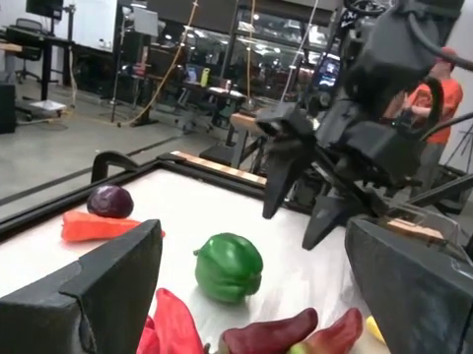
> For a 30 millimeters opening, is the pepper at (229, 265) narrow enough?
nope
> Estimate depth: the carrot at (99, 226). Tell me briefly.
Estimated at 448 millimeters.
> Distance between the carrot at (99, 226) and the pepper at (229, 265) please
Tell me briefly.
Looks like 198 millimeters.
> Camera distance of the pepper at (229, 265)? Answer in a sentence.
I'd estimate 377 millimeters.
